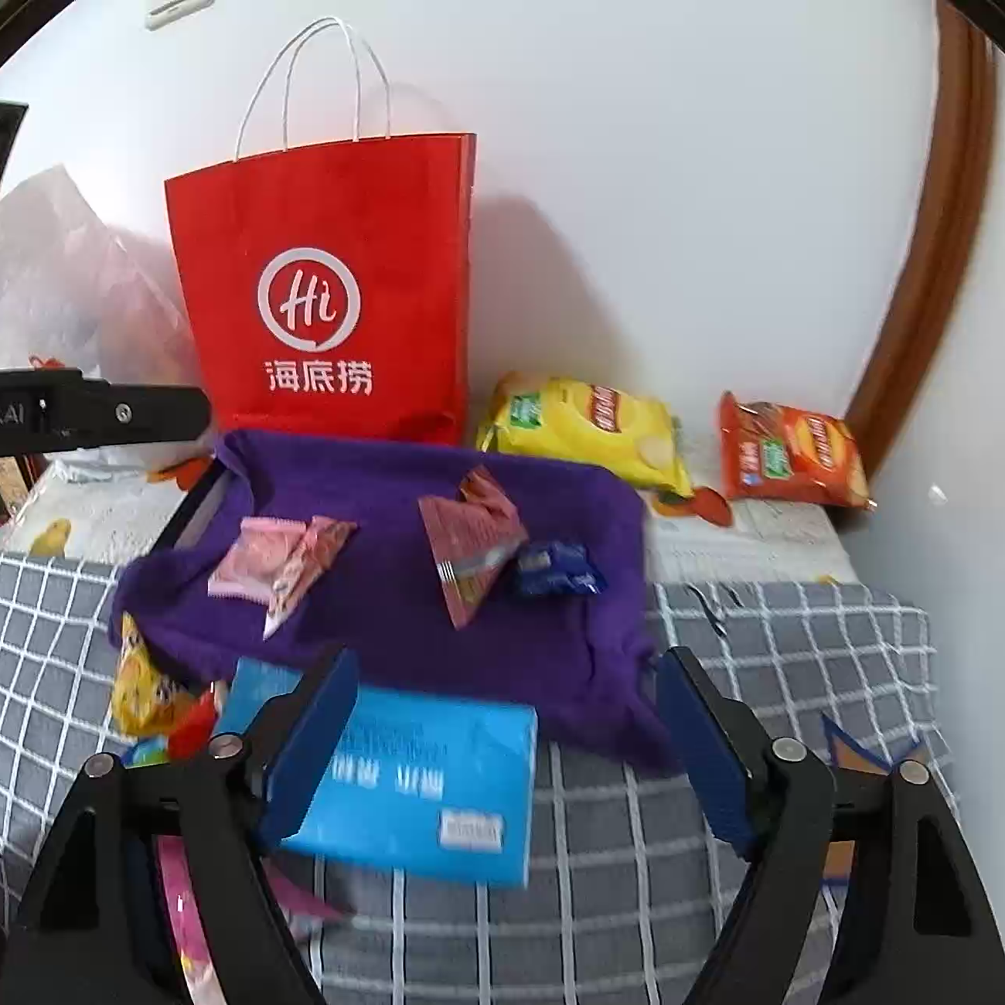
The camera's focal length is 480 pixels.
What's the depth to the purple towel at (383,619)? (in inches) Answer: Depth: 11.6 in.
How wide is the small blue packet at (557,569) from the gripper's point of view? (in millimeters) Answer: Best guess: 53 mm.
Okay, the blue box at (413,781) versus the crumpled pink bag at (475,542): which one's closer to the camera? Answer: The blue box, by the look of it.
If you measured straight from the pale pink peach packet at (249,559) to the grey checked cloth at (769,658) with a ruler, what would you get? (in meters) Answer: Looks like 0.369 m.
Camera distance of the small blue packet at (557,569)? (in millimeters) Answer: Roughly 313 mm.
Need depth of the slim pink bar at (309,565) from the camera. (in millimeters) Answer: 293 mm or so.
